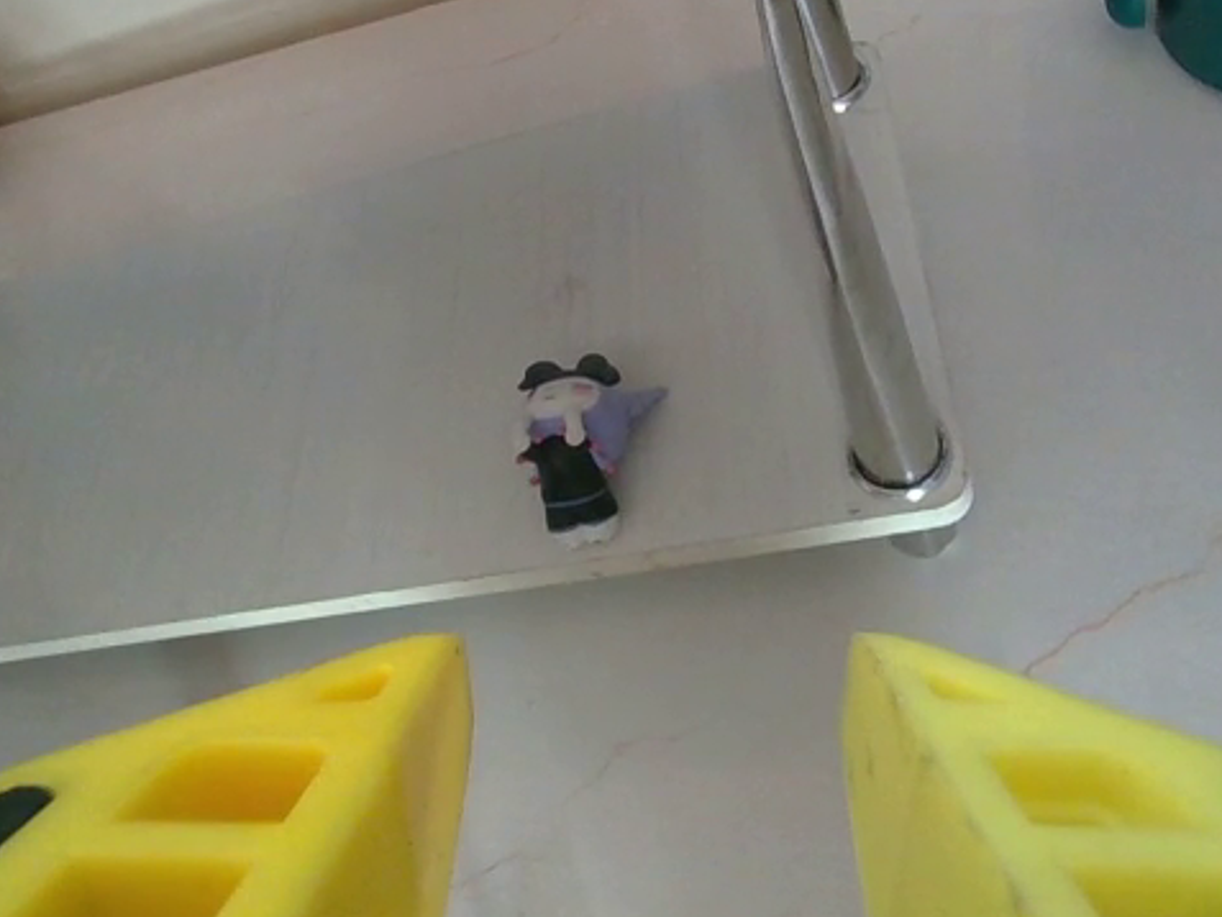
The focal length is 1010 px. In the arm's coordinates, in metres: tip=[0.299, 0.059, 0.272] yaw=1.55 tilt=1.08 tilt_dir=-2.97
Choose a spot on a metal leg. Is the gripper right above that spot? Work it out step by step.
Metal leg: at (815, 121)
Where the gripper would land: (941, 893)
Offset right in the image: about 0.016 m (as if seen from straight overhead; perspective puts the point's pixel left of the landing spot)
Offset up in the image: about 0.104 m
Image right, in the arm's axes = (cos(yaw), sin(yaw)) = (cos(1.55), sin(1.55)) = (0.021, 1.000)
Image up, in the arm's axes = (-sin(yaw), cos(yaw)) = (-1.000, 0.021)
Move = offset right * image right + offset up * image up = 0.016 * (0.021, 1.000) + 0.104 * (-1.000, 0.021) = (-0.104, 0.018) m
New position = tip + move = (0.299, 0.059) + (-0.104, 0.018) = (0.195, 0.077) m
Distance to move = sqrt((-0.104)^2 + 0.018^2) = 0.106 m
Lined up (within 0.02 m)? 0.106 >= 0.02, so no
